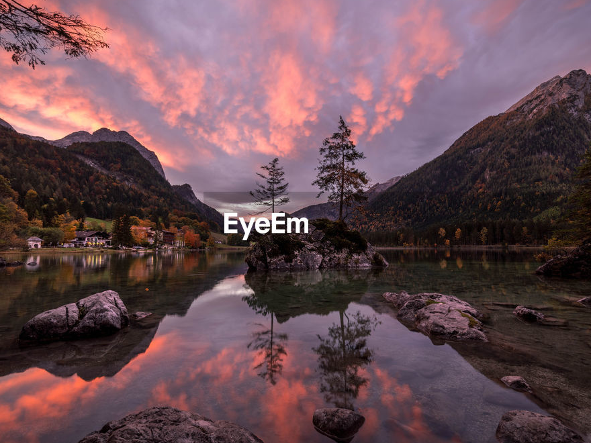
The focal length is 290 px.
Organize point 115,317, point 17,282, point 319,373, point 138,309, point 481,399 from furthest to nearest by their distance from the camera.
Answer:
point 17,282 > point 138,309 > point 115,317 > point 319,373 > point 481,399

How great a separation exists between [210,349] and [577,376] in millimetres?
8760

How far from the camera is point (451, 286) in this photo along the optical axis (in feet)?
58.5

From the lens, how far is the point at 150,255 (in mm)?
84144

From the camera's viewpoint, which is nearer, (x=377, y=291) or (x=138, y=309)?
(x=138, y=309)

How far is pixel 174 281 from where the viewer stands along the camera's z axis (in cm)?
2440

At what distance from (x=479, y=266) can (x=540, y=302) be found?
22.7m

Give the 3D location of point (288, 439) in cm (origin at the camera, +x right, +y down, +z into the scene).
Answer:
(-4, 316, 417)

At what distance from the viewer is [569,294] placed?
13.1 meters

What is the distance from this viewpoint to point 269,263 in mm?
31823

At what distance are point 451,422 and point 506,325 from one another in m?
6.91

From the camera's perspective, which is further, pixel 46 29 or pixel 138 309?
pixel 138 309

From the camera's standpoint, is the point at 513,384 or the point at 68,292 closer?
the point at 513,384

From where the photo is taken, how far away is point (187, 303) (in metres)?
15.1

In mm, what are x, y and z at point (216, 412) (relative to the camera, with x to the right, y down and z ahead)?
(-1264, 3267, 5106)

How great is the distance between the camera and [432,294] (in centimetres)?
1243

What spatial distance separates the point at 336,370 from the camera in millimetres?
6526

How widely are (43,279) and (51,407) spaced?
24.9 metres

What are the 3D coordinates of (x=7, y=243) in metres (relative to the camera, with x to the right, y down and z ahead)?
(-40.01, 3.19, 47.03)

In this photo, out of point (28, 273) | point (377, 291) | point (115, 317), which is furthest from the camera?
point (28, 273)

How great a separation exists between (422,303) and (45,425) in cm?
1116

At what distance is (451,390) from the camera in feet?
17.0

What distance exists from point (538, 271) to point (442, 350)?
21332 mm
